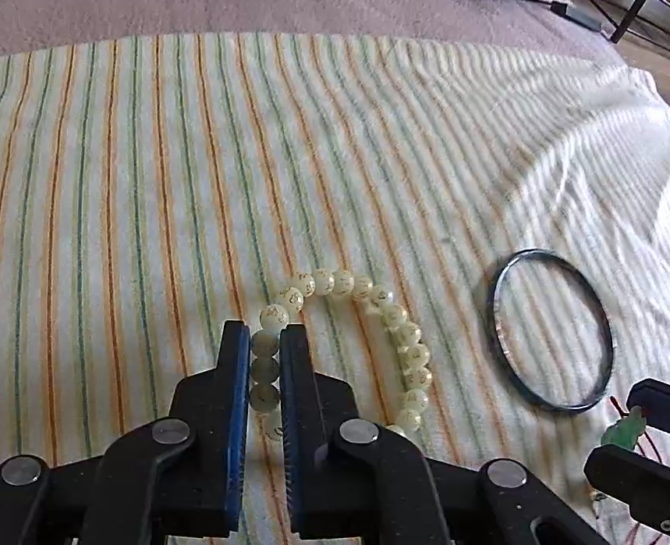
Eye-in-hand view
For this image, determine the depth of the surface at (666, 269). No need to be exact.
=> Close to 23 cm.
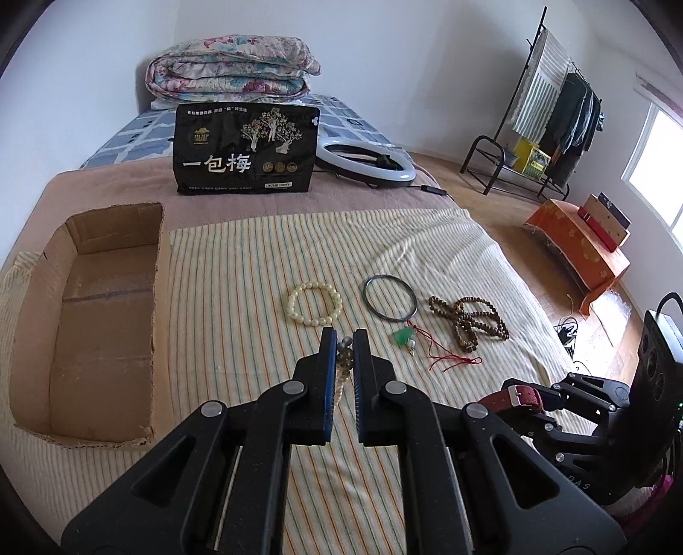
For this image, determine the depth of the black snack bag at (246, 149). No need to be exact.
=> Close to 37 cm.
